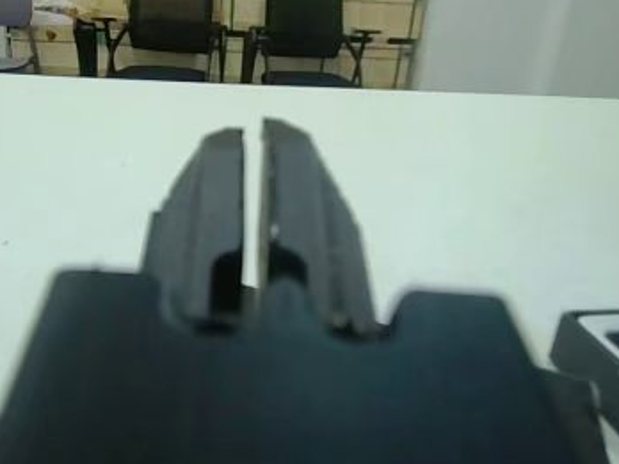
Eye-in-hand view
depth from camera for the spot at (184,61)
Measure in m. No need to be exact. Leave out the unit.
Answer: 2.8
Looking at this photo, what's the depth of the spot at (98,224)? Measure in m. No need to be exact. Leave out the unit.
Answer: 0.3
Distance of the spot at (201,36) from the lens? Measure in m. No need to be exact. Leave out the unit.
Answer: 2.7
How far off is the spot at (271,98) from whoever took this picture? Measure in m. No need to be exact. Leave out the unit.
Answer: 0.7
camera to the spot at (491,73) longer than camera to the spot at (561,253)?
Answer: yep
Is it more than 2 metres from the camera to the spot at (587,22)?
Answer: yep
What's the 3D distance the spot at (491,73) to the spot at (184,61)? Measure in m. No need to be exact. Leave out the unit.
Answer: 1.6
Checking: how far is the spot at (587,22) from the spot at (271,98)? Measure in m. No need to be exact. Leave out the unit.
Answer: 2.6
